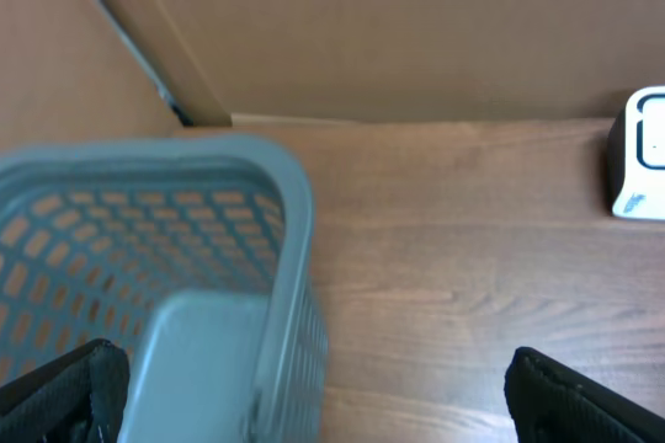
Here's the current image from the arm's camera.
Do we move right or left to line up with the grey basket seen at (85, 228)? Left.
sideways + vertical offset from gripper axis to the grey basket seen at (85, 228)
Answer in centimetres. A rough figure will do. Left: 22cm, down: 10cm.
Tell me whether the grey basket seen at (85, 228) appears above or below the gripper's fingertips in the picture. Above.
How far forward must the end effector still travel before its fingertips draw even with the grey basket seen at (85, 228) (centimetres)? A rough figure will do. Approximately 26cm.
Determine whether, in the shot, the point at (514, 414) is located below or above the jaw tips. Below.
